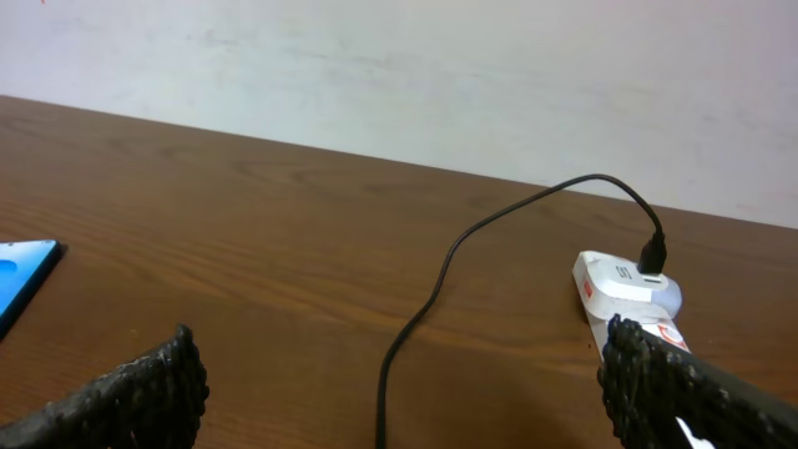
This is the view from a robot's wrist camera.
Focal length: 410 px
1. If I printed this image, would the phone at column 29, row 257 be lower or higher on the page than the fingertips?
higher
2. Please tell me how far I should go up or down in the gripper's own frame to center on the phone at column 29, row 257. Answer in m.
0.101 m down
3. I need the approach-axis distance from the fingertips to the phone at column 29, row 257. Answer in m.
0.229 m
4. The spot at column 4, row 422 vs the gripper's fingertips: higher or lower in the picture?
lower
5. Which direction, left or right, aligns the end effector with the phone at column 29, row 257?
left
